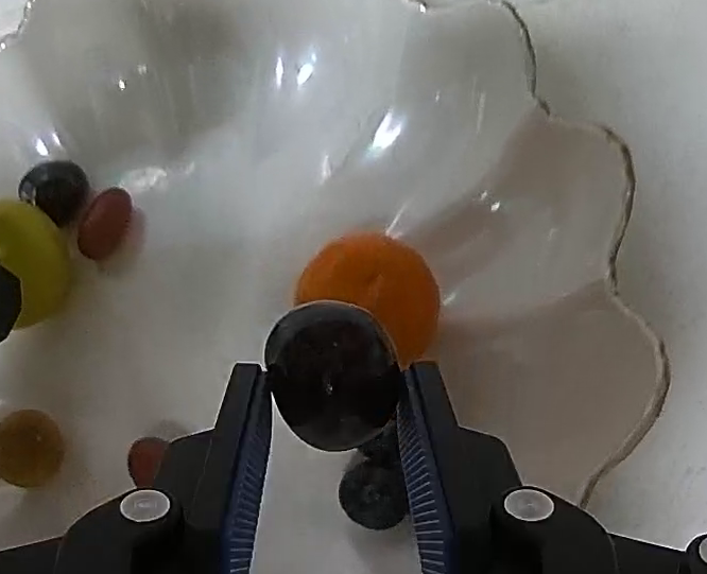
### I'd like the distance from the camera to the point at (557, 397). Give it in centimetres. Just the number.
17.0

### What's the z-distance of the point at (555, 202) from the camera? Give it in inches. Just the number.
7.3

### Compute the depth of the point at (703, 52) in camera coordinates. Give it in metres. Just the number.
0.267

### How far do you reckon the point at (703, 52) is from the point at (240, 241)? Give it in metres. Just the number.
0.231

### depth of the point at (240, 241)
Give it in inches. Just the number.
9.5

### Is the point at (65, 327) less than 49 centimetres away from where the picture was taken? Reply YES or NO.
YES

